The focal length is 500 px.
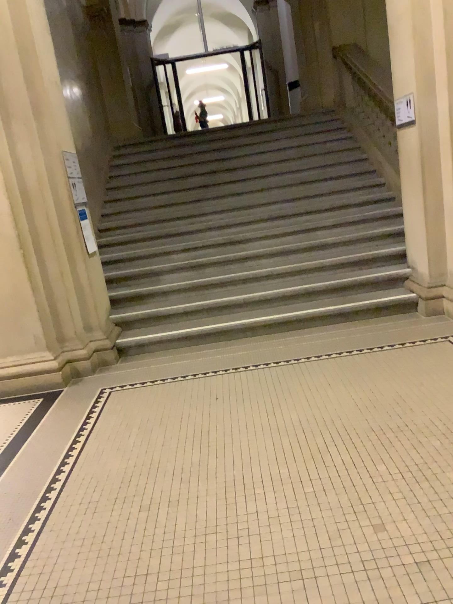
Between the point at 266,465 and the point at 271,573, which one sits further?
the point at 266,465

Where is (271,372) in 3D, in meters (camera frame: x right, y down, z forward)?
(0.33, 0.56, 3.60)

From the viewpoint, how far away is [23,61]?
3.81 metres

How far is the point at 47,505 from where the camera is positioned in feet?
7.92

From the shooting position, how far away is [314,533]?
195 centimetres

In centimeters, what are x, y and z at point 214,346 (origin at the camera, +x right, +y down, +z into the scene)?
(-9, 44, 428)

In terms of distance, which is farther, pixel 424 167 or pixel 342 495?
pixel 424 167

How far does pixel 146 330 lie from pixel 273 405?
6.07 ft

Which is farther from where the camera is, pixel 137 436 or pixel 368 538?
pixel 137 436

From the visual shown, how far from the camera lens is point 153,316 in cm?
473

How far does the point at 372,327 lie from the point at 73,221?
2.65 m

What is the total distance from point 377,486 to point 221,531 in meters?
0.70

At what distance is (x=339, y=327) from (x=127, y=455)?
2.26 meters

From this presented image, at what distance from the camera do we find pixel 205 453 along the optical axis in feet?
8.69

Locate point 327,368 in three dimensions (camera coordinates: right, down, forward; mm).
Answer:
(724, 513, 3547)

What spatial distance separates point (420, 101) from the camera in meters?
3.98

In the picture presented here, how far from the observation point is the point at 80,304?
4.30 meters

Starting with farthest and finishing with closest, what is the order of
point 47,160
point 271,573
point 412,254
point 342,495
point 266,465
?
point 412,254 > point 47,160 > point 266,465 > point 342,495 > point 271,573

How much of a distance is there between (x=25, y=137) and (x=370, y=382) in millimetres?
3106

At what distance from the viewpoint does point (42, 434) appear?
3174 mm

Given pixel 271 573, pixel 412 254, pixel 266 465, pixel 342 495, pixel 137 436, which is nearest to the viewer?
pixel 271 573

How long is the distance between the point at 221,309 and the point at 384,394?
2.07 metres

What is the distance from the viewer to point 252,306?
15.6ft
